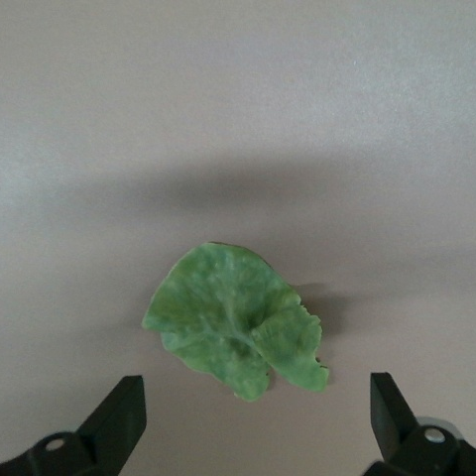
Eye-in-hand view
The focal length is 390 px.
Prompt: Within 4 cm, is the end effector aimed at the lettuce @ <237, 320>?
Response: yes

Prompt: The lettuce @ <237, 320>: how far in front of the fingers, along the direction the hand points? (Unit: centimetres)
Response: roughly 9.1 cm

